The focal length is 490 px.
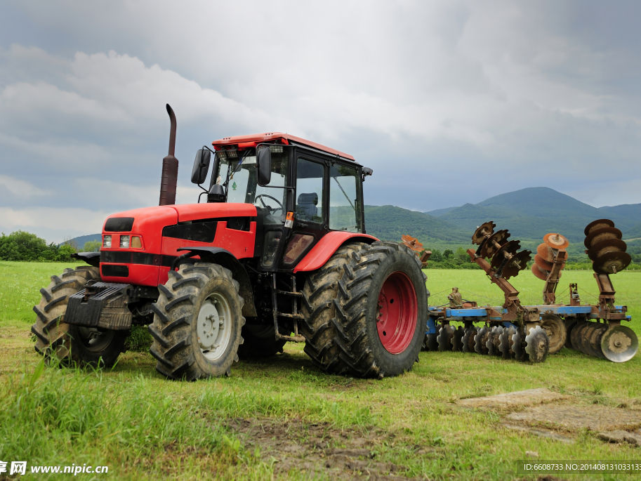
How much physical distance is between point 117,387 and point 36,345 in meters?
2.23

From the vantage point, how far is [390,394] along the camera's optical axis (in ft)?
15.4

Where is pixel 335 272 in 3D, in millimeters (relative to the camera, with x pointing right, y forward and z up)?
(170, 5696, -366)

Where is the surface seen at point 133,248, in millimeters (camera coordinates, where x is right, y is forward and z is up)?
(-1884, 4929, -77)

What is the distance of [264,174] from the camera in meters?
5.24

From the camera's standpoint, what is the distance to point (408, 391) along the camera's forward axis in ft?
16.2

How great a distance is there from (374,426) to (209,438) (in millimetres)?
1171

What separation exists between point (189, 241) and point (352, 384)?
7.74 ft

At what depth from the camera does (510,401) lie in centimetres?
443

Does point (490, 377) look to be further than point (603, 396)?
Yes

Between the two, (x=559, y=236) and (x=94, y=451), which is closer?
(x=94, y=451)

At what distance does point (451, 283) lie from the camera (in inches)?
1037

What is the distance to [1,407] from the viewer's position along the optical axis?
9.27ft

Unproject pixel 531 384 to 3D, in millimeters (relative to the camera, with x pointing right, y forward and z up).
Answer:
(2422, 5634, -1650)

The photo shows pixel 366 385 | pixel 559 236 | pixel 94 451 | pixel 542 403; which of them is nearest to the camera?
pixel 94 451

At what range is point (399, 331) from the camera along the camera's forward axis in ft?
22.0

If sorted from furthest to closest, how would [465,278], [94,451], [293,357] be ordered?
[465,278], [293,357], [94,451]

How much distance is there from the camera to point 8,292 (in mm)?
12303

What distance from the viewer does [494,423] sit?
12.1 ft

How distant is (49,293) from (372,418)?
363cm

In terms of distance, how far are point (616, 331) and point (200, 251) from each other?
6.94 metres

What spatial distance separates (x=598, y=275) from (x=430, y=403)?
5.76 meters
